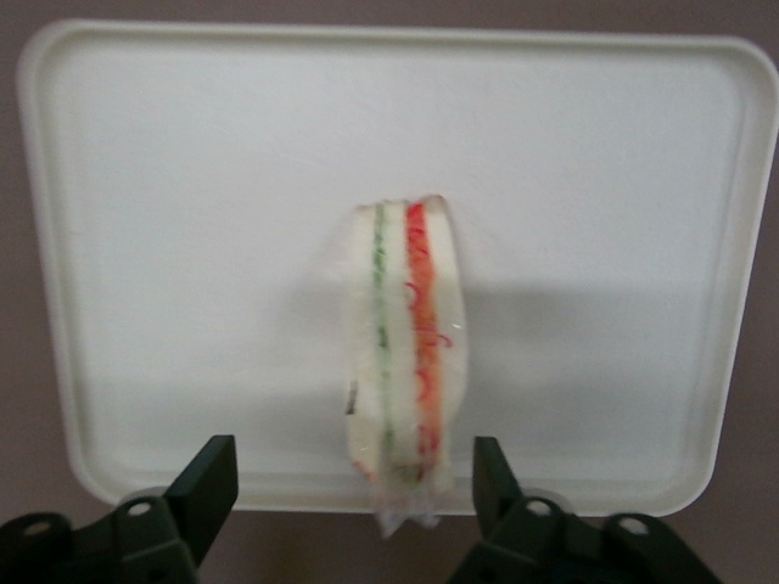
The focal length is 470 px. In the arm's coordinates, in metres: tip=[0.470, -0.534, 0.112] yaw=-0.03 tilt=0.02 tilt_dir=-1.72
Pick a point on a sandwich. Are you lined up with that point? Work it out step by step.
Sandwich: at (403, 353)
Spot straight below the gripper: (368, 375)
Gap right in the image: about 0.018 m
Gap up in the image: about 0.012 m
Image right, in the arm's axes = (cos(yaw), sin(yaw)) = (cos(-0.03), sin(-0.03)) = (1.000, -0.030)
Image up, in the arm's axes = (-sin(yaw), cos(yaw)) = (0.030, 1.000)
Move = gap right * image right + gap up * image up = 0.018 * (1.000, -0.030) + 0.012 * (0.030, 1.000) = (0.018, 0.011) m
Target = tip + move = (0.470, -0.534) + (0.018, 0.011) = (0.488, -0.523) m
Distance to move = sqrt(0.018^2 + 0.011^2) = 0.021 m
Lined up (within 0.02 m)? 0.021 >= 0.02, so no
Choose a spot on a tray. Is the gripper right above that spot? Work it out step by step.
Tray: at (183, 183)
Spot straight below the gripper: (368, 375)
Gap right in the image: about -0.098 m
Gap up in the image: about 0.096 m
Image right, in the arm's axes = (cos(yaw), sin(yaw)) = (cos(-0.03), sin(-0.03)) = (1.000, -0.030)
Image up, in the arm's axes = (-sin(yaw), cos(yaw)) = (0.030, 1.000)
Move = gap right * image right + gap up * image up = -0.098 * (1.000, -0.030) + 0.096 * (0.030, 1.000) = (-0.095, 0.099) m
Target = tip + move = (0.470, -0.534) + (-0.095, 0.099) = (0.375, -0.435) m
Distance to move = sqrt((-0.095)^2 + 0.099^2) = 0.137 m
Lined up (within 0.02 m)? 0.137 >= 0.02, so no
